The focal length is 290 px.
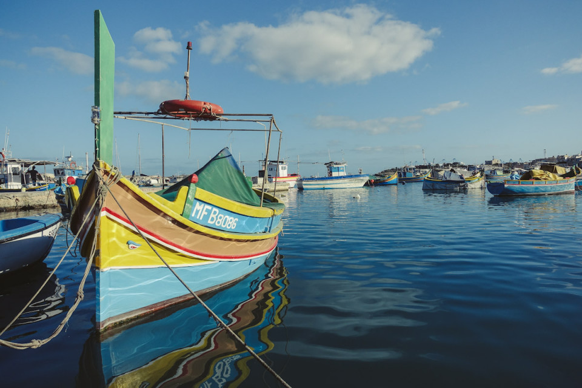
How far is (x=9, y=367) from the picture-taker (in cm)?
338

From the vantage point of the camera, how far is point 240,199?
6914 mm

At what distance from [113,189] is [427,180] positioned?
4294cm

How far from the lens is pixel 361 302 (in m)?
4.90

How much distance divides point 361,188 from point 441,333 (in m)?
47.1

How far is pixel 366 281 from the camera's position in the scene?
5863 mm

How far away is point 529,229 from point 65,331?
13.9 meters

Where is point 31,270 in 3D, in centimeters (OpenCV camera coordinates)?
(-675, 198, 761)

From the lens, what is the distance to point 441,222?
1300 cm

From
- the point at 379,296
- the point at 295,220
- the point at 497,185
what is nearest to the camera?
the point at 379,296

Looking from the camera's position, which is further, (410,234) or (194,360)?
(410,234)

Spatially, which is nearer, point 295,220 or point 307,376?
point 307,376

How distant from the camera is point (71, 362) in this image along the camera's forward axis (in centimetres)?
344

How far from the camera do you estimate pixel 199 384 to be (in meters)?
3.02

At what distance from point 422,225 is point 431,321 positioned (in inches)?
360

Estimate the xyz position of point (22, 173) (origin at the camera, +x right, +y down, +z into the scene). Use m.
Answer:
(-29.81, -2.32, 32.44)

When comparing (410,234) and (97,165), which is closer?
(97,165)

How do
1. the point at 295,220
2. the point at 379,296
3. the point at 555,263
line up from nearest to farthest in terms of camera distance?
the point at 379,296, the point at 555,263, the point at 295,220

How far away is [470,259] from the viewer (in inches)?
284

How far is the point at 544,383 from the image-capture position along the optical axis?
2.85 metres

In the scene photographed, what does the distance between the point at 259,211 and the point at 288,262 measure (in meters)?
2.11

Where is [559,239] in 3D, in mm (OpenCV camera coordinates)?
(8386, 1409, 9125)

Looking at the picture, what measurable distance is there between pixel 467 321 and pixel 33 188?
39665mm
